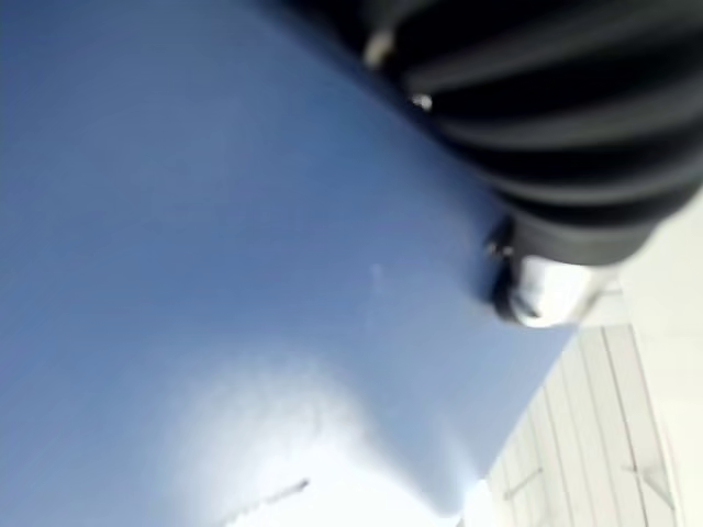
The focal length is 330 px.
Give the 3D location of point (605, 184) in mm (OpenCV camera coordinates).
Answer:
(101, -35, 137)

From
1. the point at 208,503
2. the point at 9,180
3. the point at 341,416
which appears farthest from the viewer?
the point at 341,416

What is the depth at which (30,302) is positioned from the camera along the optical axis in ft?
0.310

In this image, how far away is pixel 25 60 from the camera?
0.263 ft

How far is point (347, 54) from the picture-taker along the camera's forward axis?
0.406 ft

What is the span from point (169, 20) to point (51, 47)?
0.035 m

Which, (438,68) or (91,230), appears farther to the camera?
(438,68)

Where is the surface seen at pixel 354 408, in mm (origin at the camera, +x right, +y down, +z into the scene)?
(-3, 70, 168)

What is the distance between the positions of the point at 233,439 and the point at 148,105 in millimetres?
127

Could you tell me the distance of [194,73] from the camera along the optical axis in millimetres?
103

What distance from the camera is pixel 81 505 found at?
111mm

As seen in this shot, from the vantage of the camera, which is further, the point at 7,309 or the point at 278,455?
the point at 278,455

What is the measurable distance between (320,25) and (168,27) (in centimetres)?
4.9

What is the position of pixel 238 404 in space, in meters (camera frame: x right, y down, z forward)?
(-0.050, 0.055, 0.136)

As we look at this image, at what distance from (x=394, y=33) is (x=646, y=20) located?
0.246ft

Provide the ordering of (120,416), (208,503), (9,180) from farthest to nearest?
(208,503) → (120,416) → (9,180)

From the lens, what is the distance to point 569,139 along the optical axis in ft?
0.403

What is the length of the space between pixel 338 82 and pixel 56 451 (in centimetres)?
15.7

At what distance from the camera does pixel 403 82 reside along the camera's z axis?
5.17 inches

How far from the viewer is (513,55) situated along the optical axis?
0.104 metres

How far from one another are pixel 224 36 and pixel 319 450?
174 millimetres

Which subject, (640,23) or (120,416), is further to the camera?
(120,416)

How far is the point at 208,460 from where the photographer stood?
13.4 centimetres
